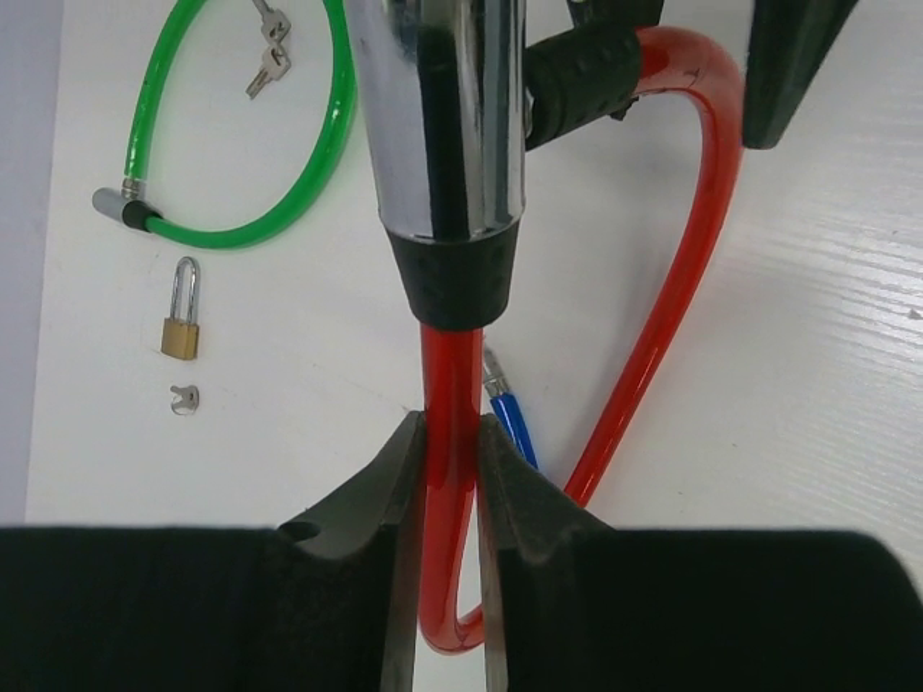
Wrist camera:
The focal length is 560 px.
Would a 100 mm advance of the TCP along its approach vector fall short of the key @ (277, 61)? Yep
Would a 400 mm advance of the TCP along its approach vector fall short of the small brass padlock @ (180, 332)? Nope
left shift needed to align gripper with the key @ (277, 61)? Yep
